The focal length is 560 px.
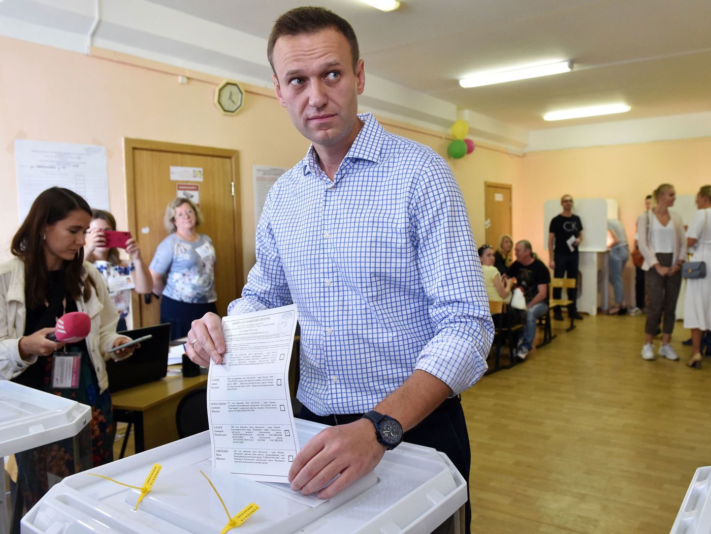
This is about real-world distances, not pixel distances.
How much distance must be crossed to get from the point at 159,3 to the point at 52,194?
99.0 inches

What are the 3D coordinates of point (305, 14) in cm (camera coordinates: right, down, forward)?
(-9, -48, 107)

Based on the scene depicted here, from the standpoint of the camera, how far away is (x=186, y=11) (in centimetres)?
435

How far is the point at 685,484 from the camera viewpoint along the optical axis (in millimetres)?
3052

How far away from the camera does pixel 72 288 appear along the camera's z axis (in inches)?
89.6

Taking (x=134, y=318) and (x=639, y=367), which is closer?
(x=134, y=318)

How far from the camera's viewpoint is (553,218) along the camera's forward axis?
881cm

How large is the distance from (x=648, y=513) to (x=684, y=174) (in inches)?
305

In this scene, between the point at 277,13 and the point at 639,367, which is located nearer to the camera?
the point at 277,13

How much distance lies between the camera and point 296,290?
4.03ft

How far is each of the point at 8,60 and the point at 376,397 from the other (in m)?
3.63

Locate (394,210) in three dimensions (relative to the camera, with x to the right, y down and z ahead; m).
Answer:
(0.08, -0.11, 1.09)

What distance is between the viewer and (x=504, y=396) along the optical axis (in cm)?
474

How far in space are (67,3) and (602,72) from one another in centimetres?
558

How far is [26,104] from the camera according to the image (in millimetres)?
3612

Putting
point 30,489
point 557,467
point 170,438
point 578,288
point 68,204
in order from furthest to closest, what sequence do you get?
1. point 578,288
2. point 557,467
3. point 170,438
4. point 68,204
5. point 30,489

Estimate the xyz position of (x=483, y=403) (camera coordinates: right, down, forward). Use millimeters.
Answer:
(1057, 1124, 4585)

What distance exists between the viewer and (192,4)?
4220 millimetres

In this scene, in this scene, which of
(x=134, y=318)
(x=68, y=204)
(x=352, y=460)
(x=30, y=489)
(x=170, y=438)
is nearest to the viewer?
(x=352, y=460)

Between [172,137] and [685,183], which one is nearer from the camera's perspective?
[172,137]

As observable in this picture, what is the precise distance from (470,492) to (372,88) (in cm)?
475

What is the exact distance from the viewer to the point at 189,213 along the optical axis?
14.1 ft

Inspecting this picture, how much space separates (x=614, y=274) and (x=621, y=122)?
2684mm
